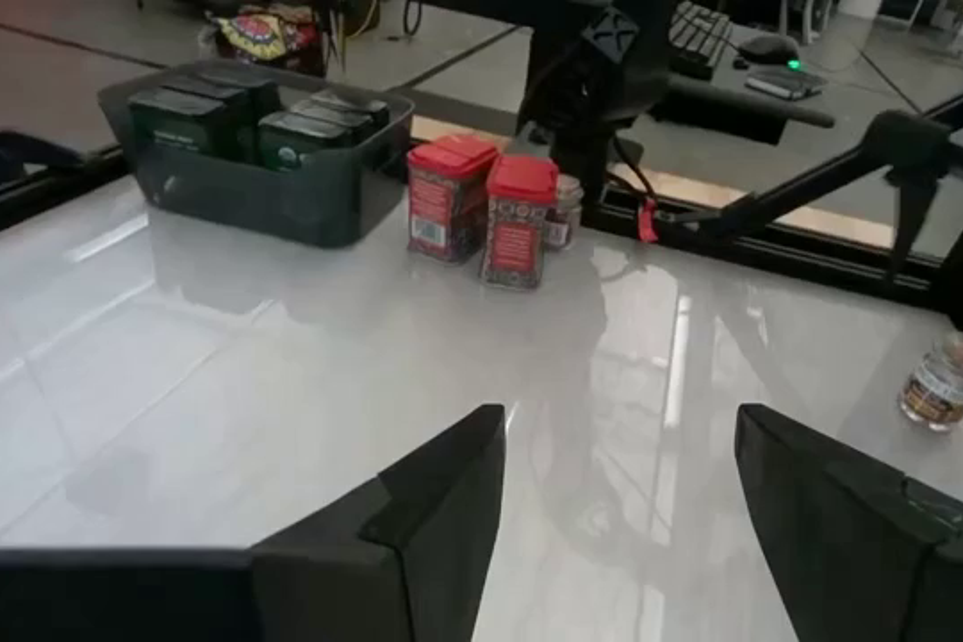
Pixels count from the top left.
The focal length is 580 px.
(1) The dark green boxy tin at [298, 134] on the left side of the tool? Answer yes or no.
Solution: yes
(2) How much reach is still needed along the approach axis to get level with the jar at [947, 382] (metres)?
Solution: 0.240 m
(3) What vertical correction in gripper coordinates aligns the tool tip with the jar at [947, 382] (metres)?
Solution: 0.105 m down
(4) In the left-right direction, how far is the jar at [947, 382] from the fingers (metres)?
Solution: 0.233 m to the right
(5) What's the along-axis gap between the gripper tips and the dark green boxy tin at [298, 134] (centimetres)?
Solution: 32.3 cm
